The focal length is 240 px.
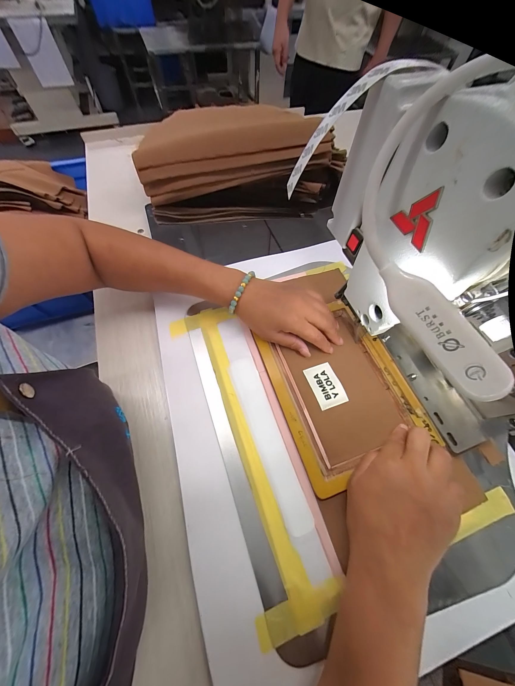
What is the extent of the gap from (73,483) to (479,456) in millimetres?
417

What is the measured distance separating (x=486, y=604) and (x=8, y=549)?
1.304 ft

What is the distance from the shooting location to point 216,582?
23.8cm

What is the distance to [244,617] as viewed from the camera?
0.22 meters

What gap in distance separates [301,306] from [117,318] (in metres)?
0.29

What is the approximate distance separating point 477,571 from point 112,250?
21.22 inches

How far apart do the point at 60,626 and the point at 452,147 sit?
0.36 meters

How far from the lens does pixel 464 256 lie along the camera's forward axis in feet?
0.48

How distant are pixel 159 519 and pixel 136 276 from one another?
290 mm

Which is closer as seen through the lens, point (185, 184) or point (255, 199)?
point (185, 184)

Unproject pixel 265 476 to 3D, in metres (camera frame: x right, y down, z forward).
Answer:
(0.009, 0.152, 0.272)

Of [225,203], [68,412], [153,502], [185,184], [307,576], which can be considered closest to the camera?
[68,412]

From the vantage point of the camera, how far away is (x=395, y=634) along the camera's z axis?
169 millimetres

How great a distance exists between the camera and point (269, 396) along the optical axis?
307mm

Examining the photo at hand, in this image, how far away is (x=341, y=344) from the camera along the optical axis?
1.127 ft

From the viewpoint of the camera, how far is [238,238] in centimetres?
61.6

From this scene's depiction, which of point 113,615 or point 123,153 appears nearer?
point 113,615

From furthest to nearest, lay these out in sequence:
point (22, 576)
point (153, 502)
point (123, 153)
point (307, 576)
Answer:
point (123, 153)
point (153, 502)
point (307, 576)
point (22, 576)

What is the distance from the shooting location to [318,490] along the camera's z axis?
0.26 m

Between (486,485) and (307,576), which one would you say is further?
(486,485)

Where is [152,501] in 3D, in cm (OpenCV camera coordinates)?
(-11.9, 18.0, 27.0)

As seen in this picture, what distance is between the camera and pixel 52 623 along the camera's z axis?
0.440 feet

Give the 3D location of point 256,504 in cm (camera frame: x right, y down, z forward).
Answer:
(-0.1, 17.7, 26.1)
